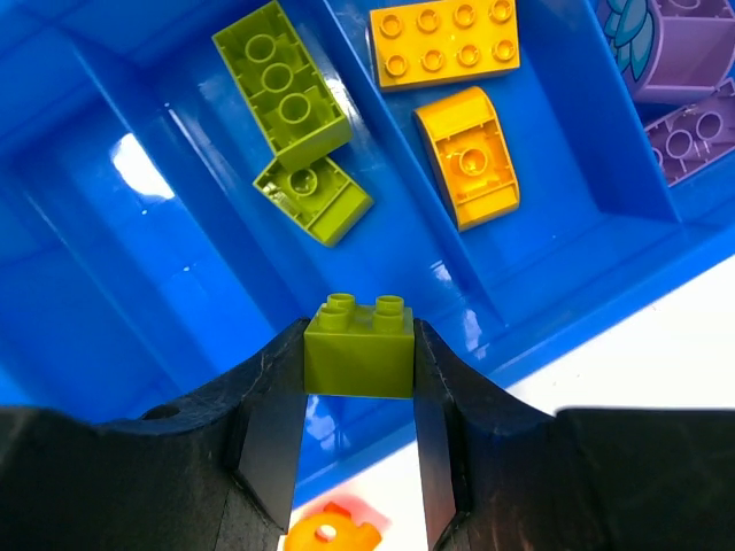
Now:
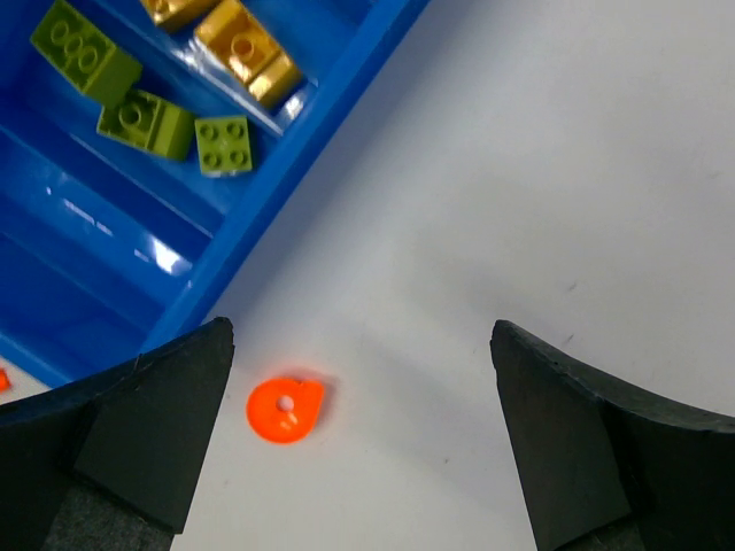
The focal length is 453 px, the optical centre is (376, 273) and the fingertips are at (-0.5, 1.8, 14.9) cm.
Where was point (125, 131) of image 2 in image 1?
[287, 195]
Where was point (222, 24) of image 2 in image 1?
[461, 126]
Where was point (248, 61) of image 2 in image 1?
[472, 178]
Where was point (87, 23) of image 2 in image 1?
[308, 58]
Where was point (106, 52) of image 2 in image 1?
[327, 116]
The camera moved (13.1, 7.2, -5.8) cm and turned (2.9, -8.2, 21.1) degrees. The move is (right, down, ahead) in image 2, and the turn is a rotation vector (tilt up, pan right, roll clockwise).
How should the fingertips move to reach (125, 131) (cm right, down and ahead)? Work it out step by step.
Match in image 1: (287, 195)
Lens distortion: small
Corrected for the turn = (287, 195) rotated by (-2.9, 8.2, -21.1) degrees = (335, 244)
Parallax in x = 335 - 125 = 210 px
Pixels from centre = 335 - 376 = -41 px
Depth = (focal length · move right - pixels from centre · move ahead) / parallax = (453 · 13.1 - (-41) · (-5.8)) / 210 = (5934.3 - 237.8) / 210 = 5696.5 / 210 = 27.1 cm
Right of the camera ≈ -15.2 cm
Down from the camera ≈ -8.6 cm
From the fingertips = (right, down, depth) - fingertips = (-15.2, -8.6, 27.1) - (-0.5, 1.8, 14.9) = (-14.7, -10.4, 12.2) cm
Between the fingers? no
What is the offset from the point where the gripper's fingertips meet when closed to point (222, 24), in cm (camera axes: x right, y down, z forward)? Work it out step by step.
Match in image 1: (461, 126)
Lens distortion: small
Corrected for the turn = (461, 126) rotated by (-2.9, 8.2, -21.1) degrees = (471, 114)
Parallax in x = 471 - 222 = 249 px
Pixels from centre = 471 - 376 = 95 px
Depth = (focal length · move right - pixels from centre · move ahead) / parallax = (453 · 13.1 - 95 · (-5.8)) / 249 = (5934.3 - (-551)) / 249 = 6485.3 / 249 = 26.0 cm
Right of the camera ≈ -9.0 cm
Down from the camera ≈ -14.5 cm
From the fingertips = (right, down, depth) - fingertips = (-9.0, -14.5, 26.0) - (-0.5, 1.8, 14.9) = (-8.5, -16.3, 11.1) cm
Between the fingers? no
